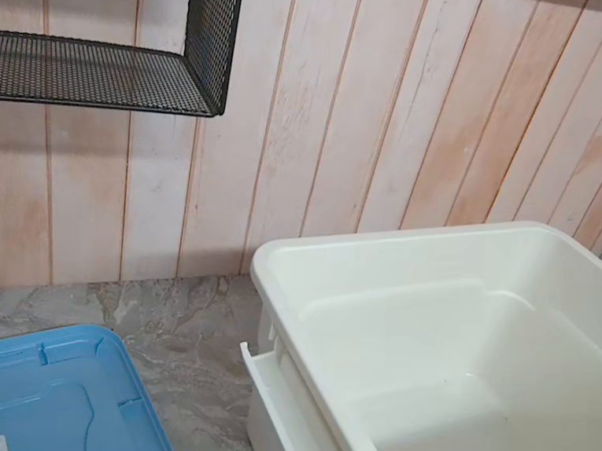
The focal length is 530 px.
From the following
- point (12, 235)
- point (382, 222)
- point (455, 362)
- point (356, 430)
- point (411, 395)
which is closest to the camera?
point (356, 430)

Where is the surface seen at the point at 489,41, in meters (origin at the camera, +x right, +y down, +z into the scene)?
(0.200, -0.186, 0.611)

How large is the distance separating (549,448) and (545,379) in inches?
2.30

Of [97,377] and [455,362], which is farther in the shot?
[455,362]

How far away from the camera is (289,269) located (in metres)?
0.40

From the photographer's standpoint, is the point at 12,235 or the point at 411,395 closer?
the point at 12,235

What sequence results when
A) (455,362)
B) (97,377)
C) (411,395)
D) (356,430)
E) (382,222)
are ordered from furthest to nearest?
(382,222), (455,362), (411,395), (97,377), (356,430)

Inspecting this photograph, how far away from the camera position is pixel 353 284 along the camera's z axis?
443 mm

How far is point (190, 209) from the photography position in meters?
0.56

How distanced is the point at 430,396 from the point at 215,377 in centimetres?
21.8

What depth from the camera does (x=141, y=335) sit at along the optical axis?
51.4cm

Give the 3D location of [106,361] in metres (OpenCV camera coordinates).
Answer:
(-0.183, 0.119, 0.469)

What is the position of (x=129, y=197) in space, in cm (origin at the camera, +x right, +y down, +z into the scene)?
(-17.9, -2.5, 52.5)

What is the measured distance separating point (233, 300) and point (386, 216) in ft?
0.73

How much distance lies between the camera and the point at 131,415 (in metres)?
0.43

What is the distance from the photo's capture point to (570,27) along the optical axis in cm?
64.7

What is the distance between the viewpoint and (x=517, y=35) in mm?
623

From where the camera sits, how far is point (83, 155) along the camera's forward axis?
48.5 centimetres

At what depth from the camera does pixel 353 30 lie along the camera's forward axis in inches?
21.21

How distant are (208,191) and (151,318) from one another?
139 mm

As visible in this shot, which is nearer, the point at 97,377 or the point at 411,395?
the point at 97,377

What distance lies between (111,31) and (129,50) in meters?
0.06

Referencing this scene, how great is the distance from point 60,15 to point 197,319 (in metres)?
0.30
